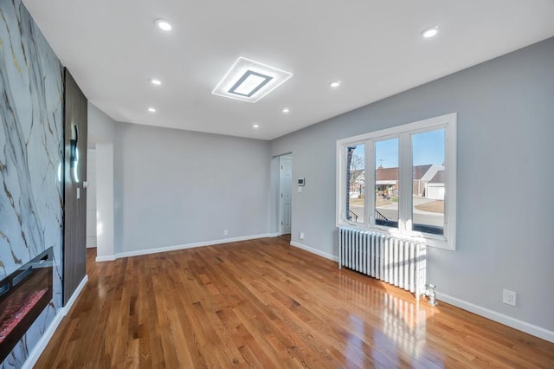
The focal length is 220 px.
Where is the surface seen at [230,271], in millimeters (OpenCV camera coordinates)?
(-763, 1433, 3645)

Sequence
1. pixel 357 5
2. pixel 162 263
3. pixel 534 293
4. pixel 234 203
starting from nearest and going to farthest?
pixel 357 5
pixel 534 293
pixel 162 263
pixel 234 203

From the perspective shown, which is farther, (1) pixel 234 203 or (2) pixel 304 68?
(1) pixel 234 203

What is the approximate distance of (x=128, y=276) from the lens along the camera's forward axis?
343 cm

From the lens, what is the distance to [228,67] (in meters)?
2.40

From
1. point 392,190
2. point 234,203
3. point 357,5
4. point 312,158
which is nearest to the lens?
point 357,5

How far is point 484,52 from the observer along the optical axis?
2.16 metres

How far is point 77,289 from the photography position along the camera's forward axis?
2844 millimetres

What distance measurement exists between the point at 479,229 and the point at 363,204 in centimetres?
154

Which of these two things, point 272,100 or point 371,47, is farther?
point 272,100

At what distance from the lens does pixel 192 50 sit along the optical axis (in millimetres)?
2109

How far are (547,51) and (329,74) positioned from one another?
192cm

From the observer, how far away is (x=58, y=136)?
2285 mm

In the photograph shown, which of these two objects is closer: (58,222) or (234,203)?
(58,222)

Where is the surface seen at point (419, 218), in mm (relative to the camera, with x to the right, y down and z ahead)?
(1898, 456, 2949)

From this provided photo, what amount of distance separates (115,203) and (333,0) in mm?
4770

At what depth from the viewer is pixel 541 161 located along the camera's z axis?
79.4 inches

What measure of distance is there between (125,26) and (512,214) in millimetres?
3881

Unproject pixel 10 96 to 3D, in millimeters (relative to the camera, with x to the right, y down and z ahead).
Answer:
(-1784, -589, 1483)

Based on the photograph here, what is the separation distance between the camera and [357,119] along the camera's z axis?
3.75 meters

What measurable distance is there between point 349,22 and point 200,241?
16.1 ft

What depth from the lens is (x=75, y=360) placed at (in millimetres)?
1774

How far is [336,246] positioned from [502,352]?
8.06 feet
